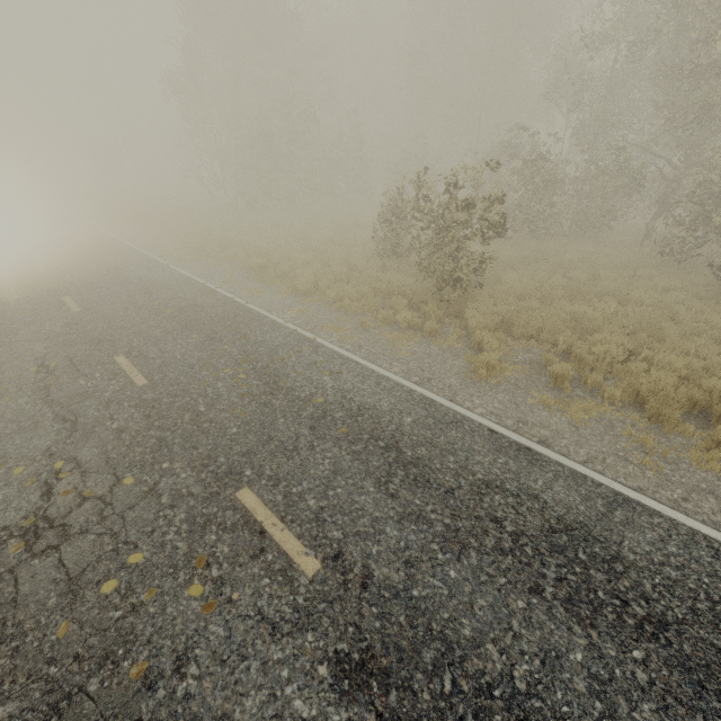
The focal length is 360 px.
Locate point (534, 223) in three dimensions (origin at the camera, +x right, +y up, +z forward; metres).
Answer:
(7.93, 6.24, 16.42)

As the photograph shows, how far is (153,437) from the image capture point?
18.2 ft

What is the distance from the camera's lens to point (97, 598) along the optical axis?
360 cm

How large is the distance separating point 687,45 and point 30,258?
84.1 feet

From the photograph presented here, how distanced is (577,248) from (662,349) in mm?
10165

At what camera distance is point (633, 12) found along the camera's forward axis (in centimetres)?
1342

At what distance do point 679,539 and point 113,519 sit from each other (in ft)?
22.1

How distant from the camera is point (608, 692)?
298cm

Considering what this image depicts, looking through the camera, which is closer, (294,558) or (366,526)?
(294,558)

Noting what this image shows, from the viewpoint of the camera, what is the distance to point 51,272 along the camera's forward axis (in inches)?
500

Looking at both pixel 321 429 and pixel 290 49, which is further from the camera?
pixel 290 49

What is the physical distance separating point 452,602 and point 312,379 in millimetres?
4426

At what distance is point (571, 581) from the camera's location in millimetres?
3754

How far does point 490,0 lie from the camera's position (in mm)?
24484

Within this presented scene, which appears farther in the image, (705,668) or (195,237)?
(195,237)

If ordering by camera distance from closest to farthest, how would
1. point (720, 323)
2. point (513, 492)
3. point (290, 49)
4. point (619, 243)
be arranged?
1. point (513, 492)
2. point (720, 323)
3. point (619, 243)
4. point (290, 49)

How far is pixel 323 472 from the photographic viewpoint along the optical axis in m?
4.97

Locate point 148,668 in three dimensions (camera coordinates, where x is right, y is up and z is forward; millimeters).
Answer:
(-1836, -2664, 3117)

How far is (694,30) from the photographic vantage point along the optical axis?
11000 millimetres

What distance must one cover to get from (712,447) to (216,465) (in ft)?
25.3

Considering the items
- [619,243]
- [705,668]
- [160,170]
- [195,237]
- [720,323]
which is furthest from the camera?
[160,170]

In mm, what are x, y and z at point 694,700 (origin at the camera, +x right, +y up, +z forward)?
(2729, -2775, 2945)
